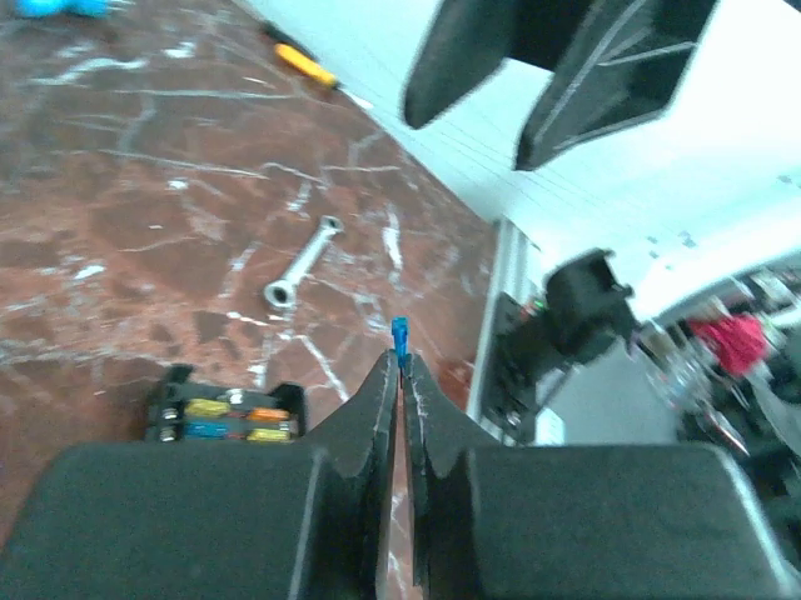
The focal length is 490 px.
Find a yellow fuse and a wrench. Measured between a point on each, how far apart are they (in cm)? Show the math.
Yellow fuse: at (198, 406), depth ≈ 25.8 cm
Wrench: at (279, 293), depth ≈ 37.4 cm
Gap in the image plane ≈ 6.4 cm
Depth gap = 37.4 - 25.8 = 11.6 cm
Total distance = sqrt(gap in the image plane^2 + depth gap^2) = sqrt(6.4^2 + 11.6^2) = 13.2 cm
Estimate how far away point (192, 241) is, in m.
0.355
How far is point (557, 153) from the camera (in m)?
0.147
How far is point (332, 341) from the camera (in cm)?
38.8
